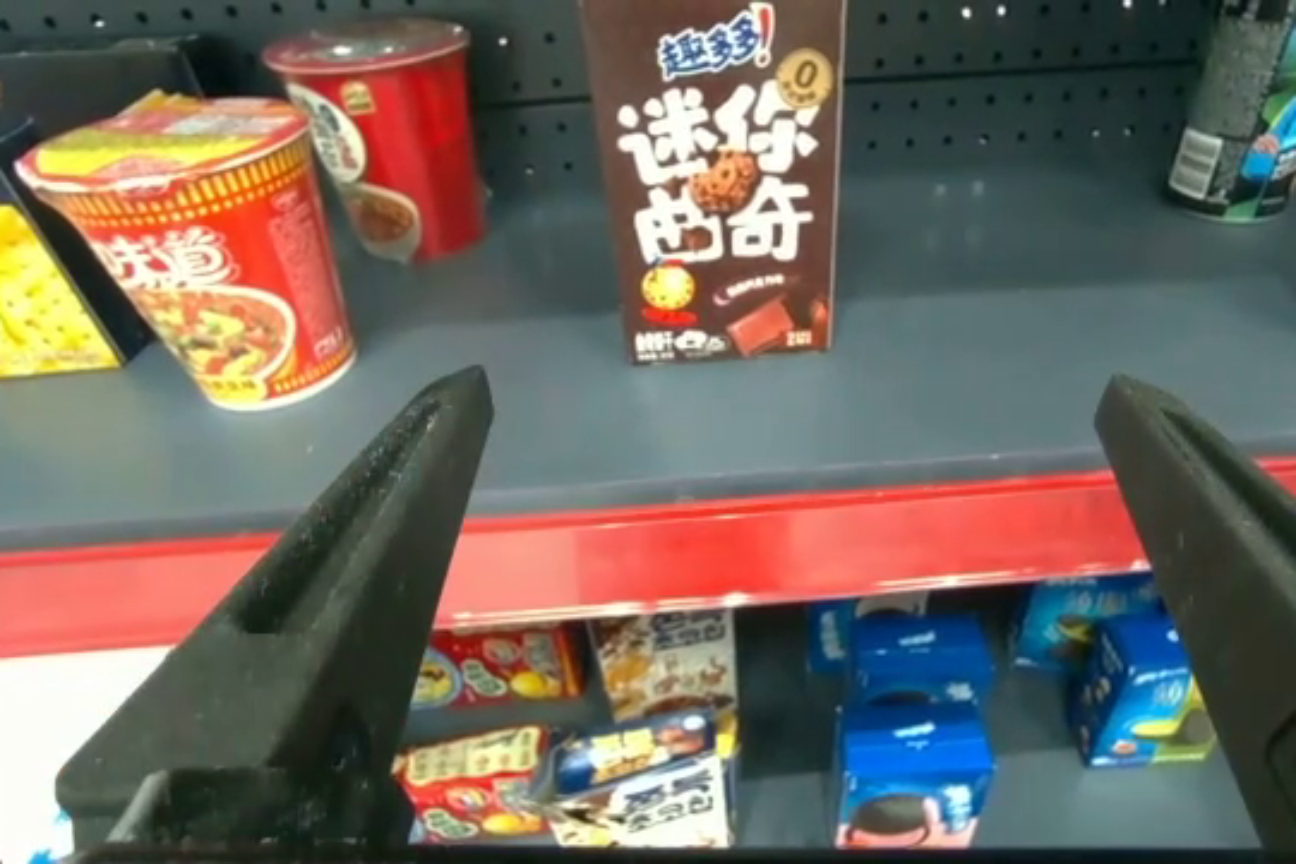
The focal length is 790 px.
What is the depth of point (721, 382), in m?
0.33
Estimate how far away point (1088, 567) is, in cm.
30.1
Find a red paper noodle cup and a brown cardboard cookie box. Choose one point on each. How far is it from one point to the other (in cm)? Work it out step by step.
Red paper noodle cup: pixel (193, 243), depth ≈ 27.5 cm
Brown cardboard cookie box: pixel (716, 181), depth ≈ 29.1 cm
Offset in the image plane ≈ 18.6 cm
Depth offset = 29.1 - 27.5 = 1.6 cm
Distance = √(offset in the image plane² + depth offset²) = √(18.6² + 1.6²) = 18.7 cm
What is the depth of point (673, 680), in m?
0.57
